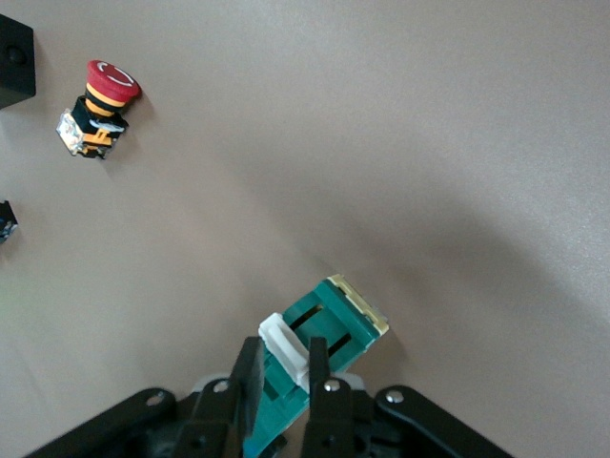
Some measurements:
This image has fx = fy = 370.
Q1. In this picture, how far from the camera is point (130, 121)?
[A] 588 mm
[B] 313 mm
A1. B

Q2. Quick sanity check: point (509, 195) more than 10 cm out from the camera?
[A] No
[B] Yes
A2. B

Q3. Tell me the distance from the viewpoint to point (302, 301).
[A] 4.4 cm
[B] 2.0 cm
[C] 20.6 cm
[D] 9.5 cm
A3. C

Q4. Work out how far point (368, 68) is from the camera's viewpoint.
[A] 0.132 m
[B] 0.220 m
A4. B

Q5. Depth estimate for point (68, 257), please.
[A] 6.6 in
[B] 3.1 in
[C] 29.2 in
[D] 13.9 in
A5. D

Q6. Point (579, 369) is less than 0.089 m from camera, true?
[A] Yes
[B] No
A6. B

